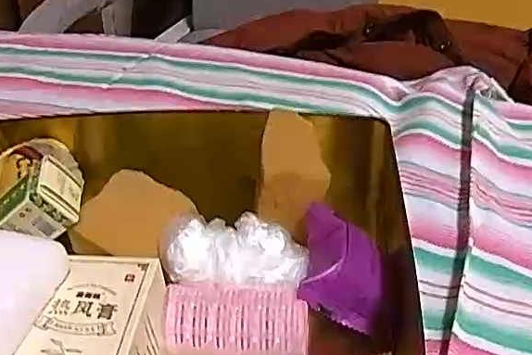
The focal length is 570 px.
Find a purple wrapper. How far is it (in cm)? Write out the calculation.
Position in the image: (347, 266)
Edges: (338, 326), (350, 222)
Span in the image = sqrt((350 - 338)**2 + (326 - 222)**2) = 105 px
Physical span ~ 5.0 cm
Depth = focal length * physical span / span in the image = 570 * 5.0 / 105 = 27.1 cm
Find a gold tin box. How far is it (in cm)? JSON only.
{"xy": [409, 323], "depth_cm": 23.3}
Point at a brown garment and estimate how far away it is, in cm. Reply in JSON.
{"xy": [510, 53], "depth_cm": 80.4}
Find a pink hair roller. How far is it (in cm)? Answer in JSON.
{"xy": [234, 326], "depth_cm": 24.1}
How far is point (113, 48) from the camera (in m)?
0.543
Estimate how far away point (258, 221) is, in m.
0.284
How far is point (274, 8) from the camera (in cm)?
100.6
